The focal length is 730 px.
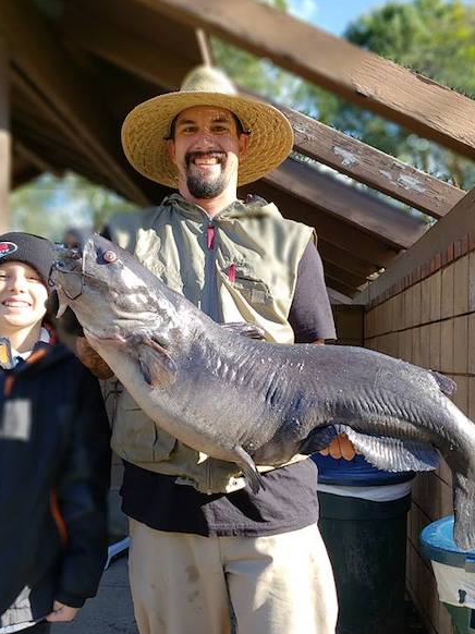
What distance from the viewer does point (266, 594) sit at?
2.34m

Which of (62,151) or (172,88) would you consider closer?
(172,88)

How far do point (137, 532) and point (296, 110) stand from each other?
2.88 metres

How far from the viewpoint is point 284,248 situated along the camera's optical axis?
8.28 feet

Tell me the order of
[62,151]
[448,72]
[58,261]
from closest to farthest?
[58,261]
[62,151]
[448,72]

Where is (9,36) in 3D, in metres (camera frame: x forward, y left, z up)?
(5.03, 1.55, 1.90)

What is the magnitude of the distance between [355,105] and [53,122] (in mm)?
4755

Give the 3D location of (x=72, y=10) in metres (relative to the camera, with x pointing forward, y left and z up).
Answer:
(5.65, 1.25, 2.33)

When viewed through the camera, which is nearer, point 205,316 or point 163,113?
point 205,316

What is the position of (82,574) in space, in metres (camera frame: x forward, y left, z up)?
(2.33, 0.50, -0.83)

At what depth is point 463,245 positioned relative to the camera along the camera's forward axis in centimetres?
367

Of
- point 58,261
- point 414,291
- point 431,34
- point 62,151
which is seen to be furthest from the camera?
point 431,34

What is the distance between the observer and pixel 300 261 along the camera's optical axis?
2.54 meters

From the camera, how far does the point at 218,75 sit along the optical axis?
2.83m

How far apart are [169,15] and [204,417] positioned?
2214 mm

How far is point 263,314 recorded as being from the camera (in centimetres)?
249

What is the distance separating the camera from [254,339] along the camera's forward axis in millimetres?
2288

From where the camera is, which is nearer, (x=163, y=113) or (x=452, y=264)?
(x=163, y=113)

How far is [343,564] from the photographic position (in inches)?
177

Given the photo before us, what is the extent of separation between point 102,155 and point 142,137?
16.1 ft

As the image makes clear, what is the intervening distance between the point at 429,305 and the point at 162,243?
2.54 meters

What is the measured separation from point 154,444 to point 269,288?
644 mm

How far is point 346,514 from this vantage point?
4.44m
